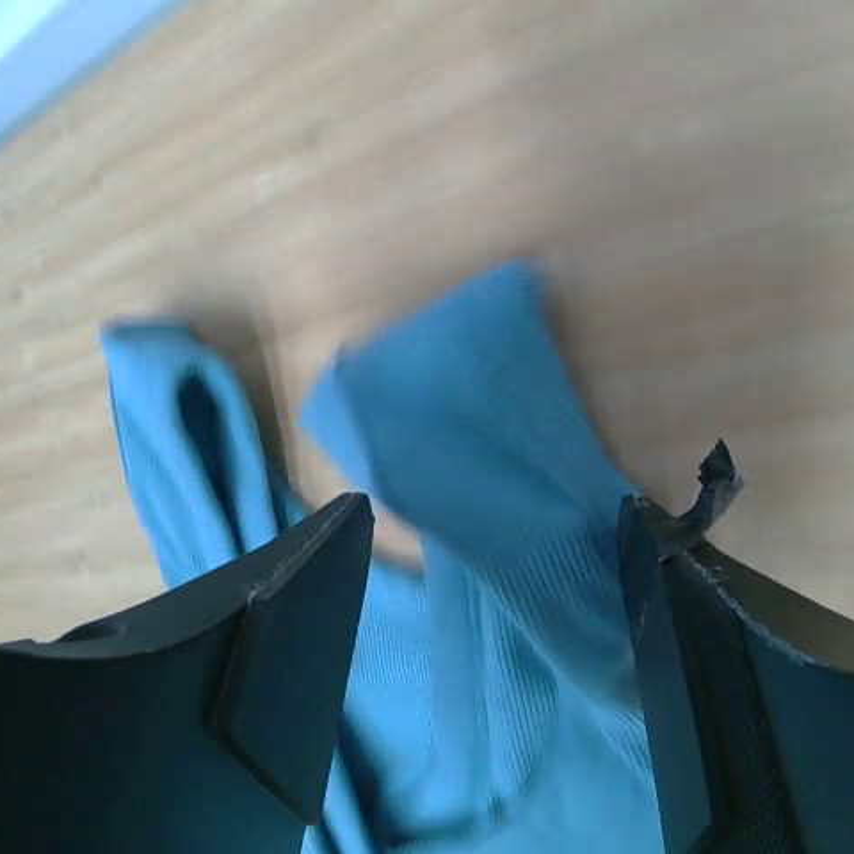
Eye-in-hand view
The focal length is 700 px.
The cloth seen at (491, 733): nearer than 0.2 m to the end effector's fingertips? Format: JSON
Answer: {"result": true}
